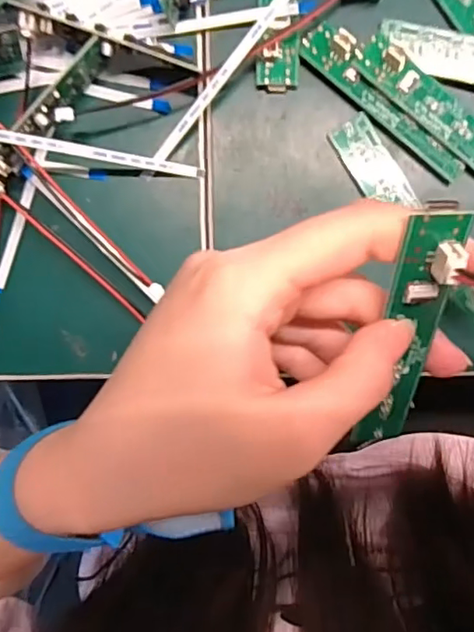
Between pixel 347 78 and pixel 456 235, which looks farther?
pixel 347 78

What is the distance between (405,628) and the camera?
24.0 cm

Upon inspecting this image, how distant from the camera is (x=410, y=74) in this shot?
0.786 feet

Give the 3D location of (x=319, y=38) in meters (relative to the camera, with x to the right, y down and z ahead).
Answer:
(0.034, -0.113, 0.243)

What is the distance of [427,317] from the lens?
0.536 feet

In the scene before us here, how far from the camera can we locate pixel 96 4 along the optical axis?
0.811ft

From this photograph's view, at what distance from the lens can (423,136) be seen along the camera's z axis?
0.243 m

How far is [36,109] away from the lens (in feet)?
0.752

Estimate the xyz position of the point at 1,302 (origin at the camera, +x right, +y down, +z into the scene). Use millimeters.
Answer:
(-106, -5, 252)

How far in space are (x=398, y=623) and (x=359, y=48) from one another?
249 mm

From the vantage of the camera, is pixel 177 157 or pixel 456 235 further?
pixel 177 157

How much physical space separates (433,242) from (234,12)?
0.153 metres

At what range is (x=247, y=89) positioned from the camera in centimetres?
24.9

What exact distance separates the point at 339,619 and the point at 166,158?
221 mm

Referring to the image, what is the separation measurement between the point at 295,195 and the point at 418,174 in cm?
5.3

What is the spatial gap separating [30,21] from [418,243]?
18.2 cm

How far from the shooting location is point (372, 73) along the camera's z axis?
0.240 meters

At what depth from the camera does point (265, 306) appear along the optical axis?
5.32 inches

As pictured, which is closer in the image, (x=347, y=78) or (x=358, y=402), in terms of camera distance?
(x=358, y=402)

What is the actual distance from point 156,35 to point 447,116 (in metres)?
0.126

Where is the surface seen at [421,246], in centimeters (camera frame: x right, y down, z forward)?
(4.8, -1.7, 14.8)
